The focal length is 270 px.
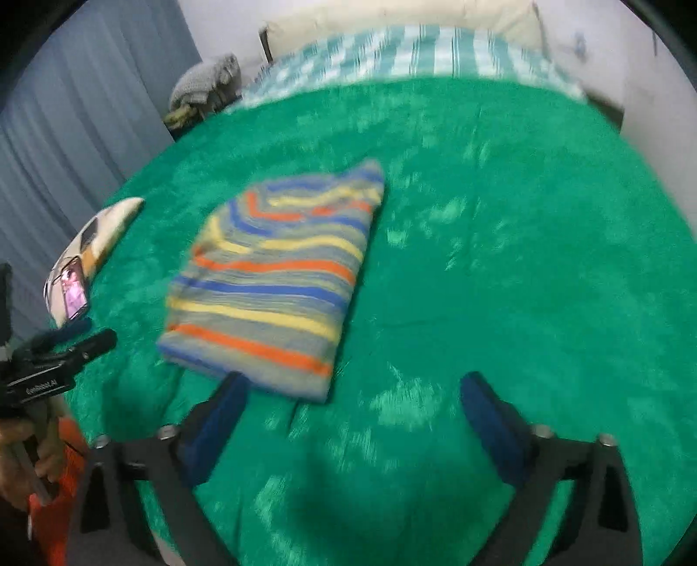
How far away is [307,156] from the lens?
1.202 ft

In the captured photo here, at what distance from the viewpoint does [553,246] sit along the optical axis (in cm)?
18.3

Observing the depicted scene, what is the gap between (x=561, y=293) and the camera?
16.1cm

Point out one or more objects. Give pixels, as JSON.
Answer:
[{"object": "phone", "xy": [73, 287]}, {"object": "pale cushion", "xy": [104, 230]}]

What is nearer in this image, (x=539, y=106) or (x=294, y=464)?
(x=294, y=464)

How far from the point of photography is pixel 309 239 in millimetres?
230

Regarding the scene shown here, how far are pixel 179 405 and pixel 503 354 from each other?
0.262 m

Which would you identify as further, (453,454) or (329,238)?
(329,238)

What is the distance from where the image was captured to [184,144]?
0.783m

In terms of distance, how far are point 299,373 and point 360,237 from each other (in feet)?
0.393

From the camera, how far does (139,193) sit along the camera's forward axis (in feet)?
1.936

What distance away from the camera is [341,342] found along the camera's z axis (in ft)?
0.614

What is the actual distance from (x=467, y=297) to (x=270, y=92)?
1.399m

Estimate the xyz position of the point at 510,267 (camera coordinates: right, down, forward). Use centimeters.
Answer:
(12.7, -2.3, 18.5)

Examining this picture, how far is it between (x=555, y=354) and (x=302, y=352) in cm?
17.4

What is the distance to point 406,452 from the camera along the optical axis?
136mm

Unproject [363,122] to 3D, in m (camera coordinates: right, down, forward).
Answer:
(0.023, -0.313, 0.408)

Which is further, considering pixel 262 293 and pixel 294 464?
pixel 262 293
